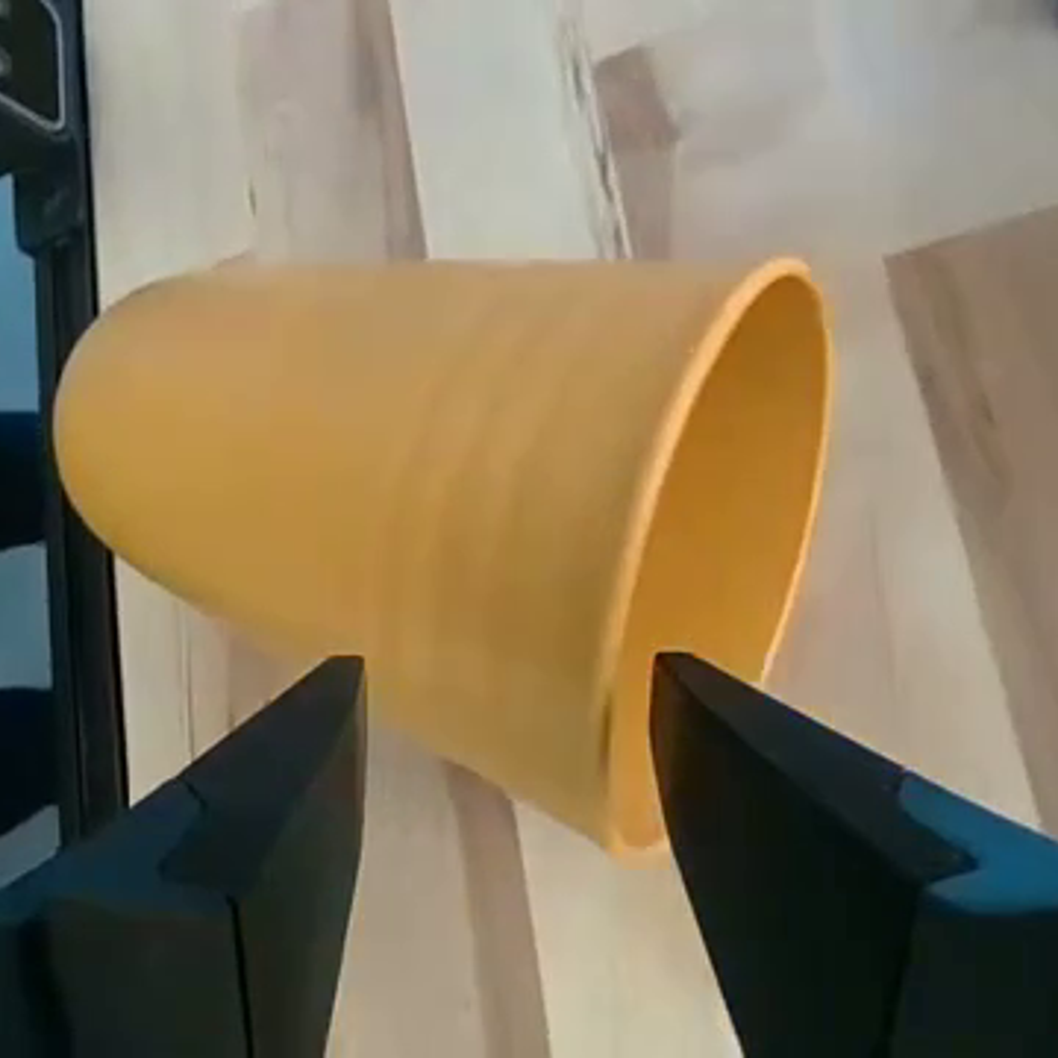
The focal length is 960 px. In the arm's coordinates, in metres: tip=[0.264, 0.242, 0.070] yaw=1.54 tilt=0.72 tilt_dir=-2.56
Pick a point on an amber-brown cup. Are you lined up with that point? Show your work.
Amber-brown cup: pixel (412, 530)
Spot straight below the gripper: (668, 710)
Offset right in the image ≈ -0.014 m
Offset up in the image ≈ 0.020 m
Image right, in the arm's axes = (cos(yaw), sin(yaw)) = (cos(1.54), sin(1.54)) = (0.031, 1.000)
Image up, in the arm's axes = (-sin(yaw), cos(yaw)) = (-1.000, 0.031)
Move = offset right · image right + offset up · image up = -0.014 · (0.031, 1.000) + 0.020 · (-1.000, 0.031) = (-0.020, -0.013) m
New position = tip + move = (0.264, 0.242) + (-0.020, -0.013) = (0.244, 0.229) m
Length of the move = √((-0.020)² + (-0.013)²) = 0.024 m
Lined up (within 0.02 m)? 0.024 ≥ 0.02, so no
